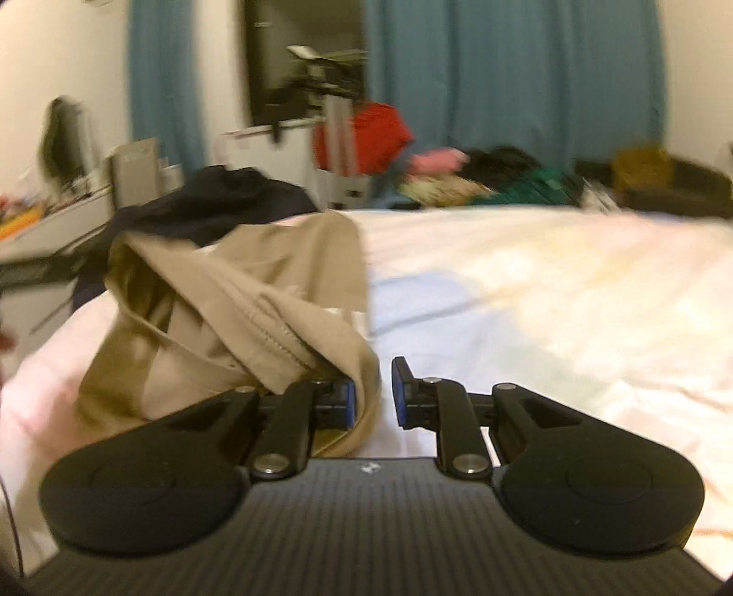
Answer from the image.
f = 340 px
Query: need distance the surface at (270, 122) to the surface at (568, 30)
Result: They're about 165 cm apart.
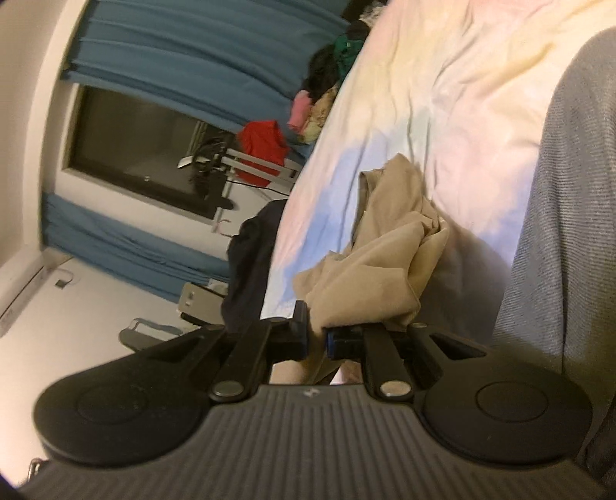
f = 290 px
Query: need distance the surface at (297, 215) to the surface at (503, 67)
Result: They're about 63 cm apart.
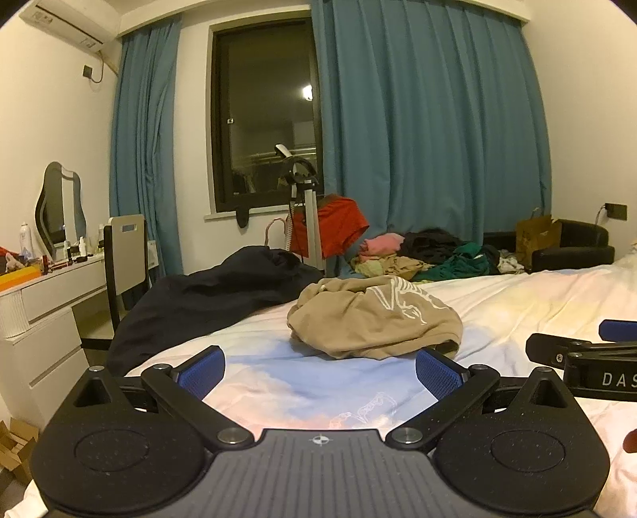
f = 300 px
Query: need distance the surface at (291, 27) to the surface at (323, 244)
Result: They're about 175 cm apart.
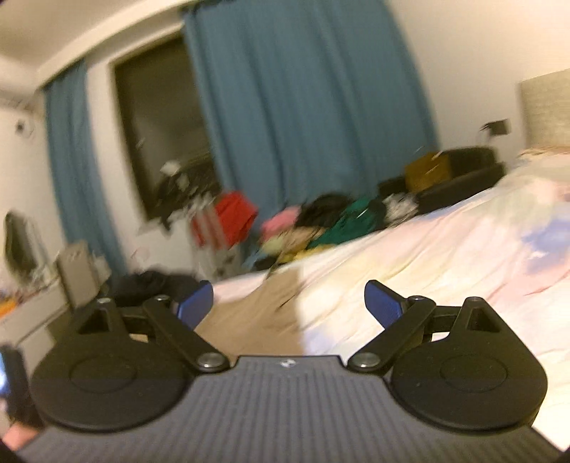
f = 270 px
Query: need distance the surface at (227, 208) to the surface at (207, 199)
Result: They're about 12 cm apart.
